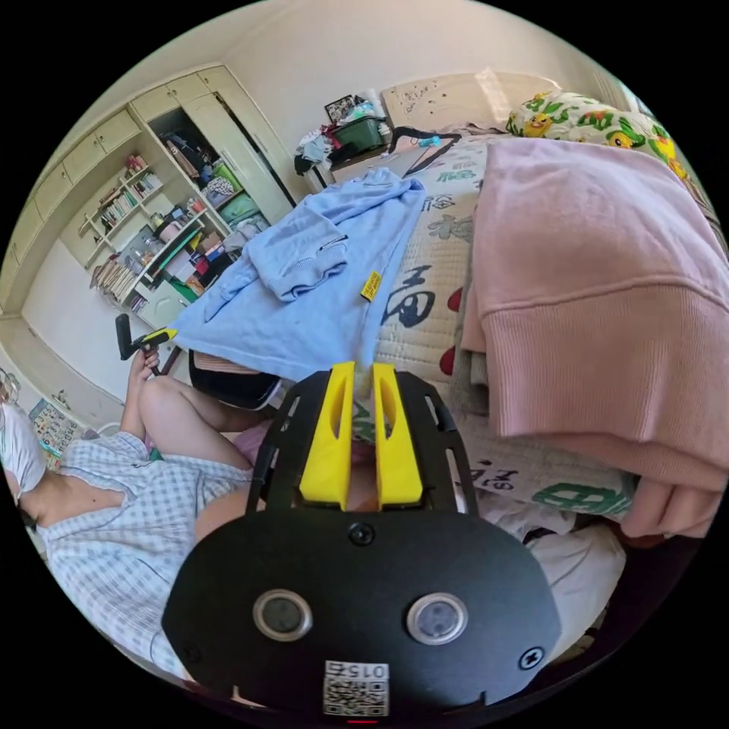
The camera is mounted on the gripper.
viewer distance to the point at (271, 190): 219.3 centimetres
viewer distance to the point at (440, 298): 21.6 centimetres
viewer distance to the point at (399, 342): 21.7 centimetres
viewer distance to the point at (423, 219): 31.3 centimetres
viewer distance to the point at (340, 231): 35.6 centimetres
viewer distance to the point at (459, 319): 19.3 centimetres
